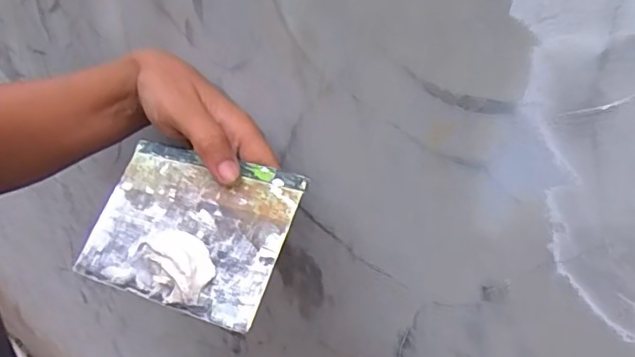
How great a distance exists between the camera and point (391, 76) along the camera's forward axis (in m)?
0.261

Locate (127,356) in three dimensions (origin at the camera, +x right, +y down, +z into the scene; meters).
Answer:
(-0.287, 0.269, 0.822)

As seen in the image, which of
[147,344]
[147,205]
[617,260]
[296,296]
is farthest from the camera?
[147,344]

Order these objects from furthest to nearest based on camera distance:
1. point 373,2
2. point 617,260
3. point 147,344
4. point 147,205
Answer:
1. point 147,344
2. point 147,205
3. point 373,2
4. point 617,260

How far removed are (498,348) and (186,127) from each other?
0.692ft

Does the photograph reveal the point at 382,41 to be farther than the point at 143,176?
No

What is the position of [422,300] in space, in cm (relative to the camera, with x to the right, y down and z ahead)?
(6.2, 7.2, 32.0)

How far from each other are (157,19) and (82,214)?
0.386 m

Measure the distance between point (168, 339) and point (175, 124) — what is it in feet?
1.418

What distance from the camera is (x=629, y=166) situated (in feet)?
0.680

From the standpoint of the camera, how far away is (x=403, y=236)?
30.9cm

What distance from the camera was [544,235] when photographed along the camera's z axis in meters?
0.245

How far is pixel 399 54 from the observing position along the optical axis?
252 millimetres

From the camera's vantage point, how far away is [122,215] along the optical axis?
0.322 metres

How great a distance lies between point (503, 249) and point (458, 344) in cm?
8.2

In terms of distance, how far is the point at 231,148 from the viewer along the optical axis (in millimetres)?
309

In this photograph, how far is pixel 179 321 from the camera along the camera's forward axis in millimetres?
608

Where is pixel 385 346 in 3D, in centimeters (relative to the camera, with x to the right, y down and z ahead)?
(4.6, 11.3, 36.5)

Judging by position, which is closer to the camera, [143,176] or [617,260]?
[617,260]

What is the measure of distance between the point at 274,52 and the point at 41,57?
1.056 ft

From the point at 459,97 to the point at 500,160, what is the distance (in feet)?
0.109

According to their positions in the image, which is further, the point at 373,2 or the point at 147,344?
the point at 147,344

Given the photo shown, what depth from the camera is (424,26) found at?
0.780 ft
